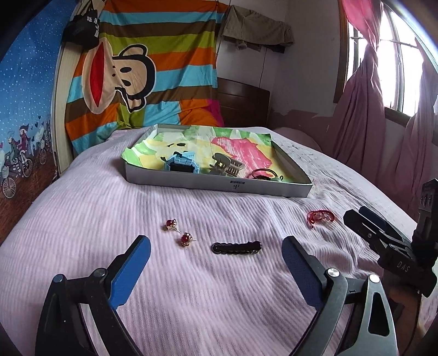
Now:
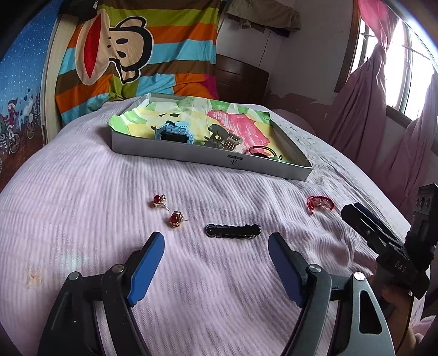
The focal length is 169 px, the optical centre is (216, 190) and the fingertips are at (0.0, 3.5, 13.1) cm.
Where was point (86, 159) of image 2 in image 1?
[105, 189]
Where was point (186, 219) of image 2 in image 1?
[195, 239]
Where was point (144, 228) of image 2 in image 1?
[159, 247]
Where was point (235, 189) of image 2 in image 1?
[238, 211]
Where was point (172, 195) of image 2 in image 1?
[182, 219]
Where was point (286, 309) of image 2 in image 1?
[287, 314]
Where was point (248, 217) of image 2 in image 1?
[250, 234]
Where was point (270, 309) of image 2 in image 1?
[272, 315]
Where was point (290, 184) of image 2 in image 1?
[291, 202]
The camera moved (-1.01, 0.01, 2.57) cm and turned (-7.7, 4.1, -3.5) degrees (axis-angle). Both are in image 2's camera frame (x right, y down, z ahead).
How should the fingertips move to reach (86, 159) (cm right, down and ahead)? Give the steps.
Same point in image 1: (105, 189)
Lens distortion: too large to triangulate
Estimated depth ~ 14.6 cm
Right of the camera ~ -14.6 cm
Down from the camera ~ -3.5 cm
From the fingertips = (right, down, depth) - fingertips = (-14.6, -3.5, 14.6) - (0.0, 3.5, 13.1) = (-14.6, -7.0, 1.5) cm
Between the fingers? no
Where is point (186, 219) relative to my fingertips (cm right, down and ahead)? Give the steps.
Same point in image 1: (195, 239)
Lens distortion: small
With the camera's turn undone = (195, 239) rotated by (7.7, -4.1, 3.5) degrees = (181, 214)
Shift in x = 181 - 186 = -5 px, too small to triangulate
Estimated depth ~ 15.5 cm
Right of the camera = (x - centre x) * depth / focal length = (186 - 216) * 15.5 / 169 = -2.8 cm
Down from the camera = (y - centre y) * depth / focal length = (219 - 190) * 15.5 / 169 = 2.7 cm
From the fingertips = (right, down, depth) - fingertips = (-2.8, 2.7, 15.5) - (0.0, 3.5, 13.1) = (-2.8, -0.8, 2.4) cm
Between the fingers? no
